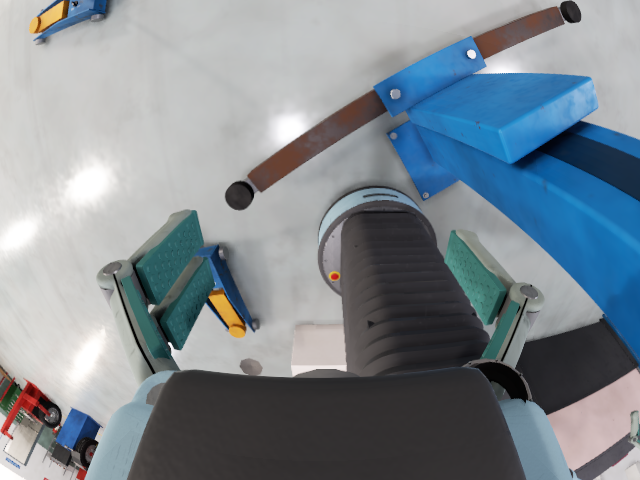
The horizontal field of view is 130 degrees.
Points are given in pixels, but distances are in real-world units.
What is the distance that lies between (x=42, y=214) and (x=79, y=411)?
15.649 feet

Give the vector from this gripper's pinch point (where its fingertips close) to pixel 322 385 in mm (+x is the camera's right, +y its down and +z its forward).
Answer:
(-3, 8, -111)

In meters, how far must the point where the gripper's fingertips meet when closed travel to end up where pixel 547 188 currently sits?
0.46

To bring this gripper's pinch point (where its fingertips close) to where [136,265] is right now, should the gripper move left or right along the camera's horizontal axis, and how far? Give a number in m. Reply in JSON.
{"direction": "left", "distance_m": 0.066}

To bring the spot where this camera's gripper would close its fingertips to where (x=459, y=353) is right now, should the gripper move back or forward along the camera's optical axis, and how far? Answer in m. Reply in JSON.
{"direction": "forward", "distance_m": 0.322}

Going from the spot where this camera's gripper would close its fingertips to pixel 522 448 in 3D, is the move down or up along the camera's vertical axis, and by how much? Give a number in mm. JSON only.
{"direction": "down", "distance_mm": 28}

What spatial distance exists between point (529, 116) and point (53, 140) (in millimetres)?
2094

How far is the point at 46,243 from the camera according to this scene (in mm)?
1403

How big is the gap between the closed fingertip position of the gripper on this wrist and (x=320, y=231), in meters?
1.06

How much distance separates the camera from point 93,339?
190.6cm

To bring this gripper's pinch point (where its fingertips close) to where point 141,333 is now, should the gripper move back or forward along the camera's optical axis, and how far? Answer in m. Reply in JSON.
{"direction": "back", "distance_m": 0.077}

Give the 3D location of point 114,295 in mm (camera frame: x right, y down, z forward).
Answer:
(-66, 18, 72)

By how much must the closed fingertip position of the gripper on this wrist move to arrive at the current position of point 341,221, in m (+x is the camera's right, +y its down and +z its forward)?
(0.077, -0.072, 0.908)

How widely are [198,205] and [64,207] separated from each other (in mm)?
1043

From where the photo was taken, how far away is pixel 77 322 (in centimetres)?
181.0

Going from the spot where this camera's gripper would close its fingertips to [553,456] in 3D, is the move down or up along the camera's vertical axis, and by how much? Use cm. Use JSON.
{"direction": "down", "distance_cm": 3.0}

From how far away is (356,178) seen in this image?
120.5 cm

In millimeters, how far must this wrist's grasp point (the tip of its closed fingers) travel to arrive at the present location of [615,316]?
499

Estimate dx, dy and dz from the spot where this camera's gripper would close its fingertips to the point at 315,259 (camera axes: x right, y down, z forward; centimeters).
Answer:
(-2.6, 9.4, 128.0)

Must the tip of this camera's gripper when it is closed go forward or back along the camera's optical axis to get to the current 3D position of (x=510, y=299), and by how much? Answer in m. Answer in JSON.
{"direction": "back", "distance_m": 0.049}
